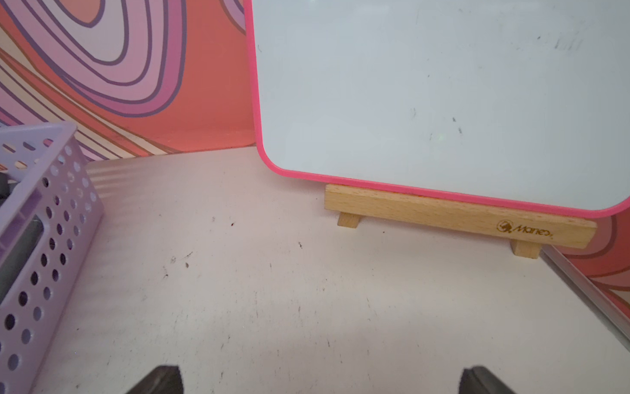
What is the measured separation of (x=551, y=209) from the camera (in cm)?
21.1

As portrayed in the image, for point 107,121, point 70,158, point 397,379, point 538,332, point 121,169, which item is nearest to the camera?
point 397,379

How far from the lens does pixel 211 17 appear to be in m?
0.358

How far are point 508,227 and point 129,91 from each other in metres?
0.440

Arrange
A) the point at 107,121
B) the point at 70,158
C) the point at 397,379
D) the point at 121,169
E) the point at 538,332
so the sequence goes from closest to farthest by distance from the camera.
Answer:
the point at 397,379 < the point at 538,332 < the point at 70,158 < the point at 121,169 < the point at 107,121

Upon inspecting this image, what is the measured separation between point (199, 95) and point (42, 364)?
1.016 ft

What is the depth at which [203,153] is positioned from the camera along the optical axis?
383mm

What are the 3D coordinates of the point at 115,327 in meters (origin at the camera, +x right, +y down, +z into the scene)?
(-0.137, 0.084, 0.200)

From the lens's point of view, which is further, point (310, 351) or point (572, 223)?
point (572, 223)

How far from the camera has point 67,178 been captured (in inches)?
9.51

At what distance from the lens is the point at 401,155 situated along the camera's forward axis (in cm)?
21.9

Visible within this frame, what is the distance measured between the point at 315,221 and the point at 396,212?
8.2 cm

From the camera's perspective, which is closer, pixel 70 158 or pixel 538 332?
pixel 538 332

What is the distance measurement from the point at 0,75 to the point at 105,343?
1.134 ft

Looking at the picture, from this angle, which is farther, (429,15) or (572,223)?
(572,223)

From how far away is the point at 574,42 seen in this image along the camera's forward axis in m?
0.167

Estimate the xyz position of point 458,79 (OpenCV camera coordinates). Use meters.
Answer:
(0.093, -0.070, 0.189)

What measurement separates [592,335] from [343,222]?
204 mm

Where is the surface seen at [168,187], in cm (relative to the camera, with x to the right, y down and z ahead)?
(-16.0, -0.8, 32.6)

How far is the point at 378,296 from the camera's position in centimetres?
21.6

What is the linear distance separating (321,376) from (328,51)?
198 mm

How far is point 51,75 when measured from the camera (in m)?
0.360

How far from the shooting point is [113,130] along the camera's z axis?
0.399 m
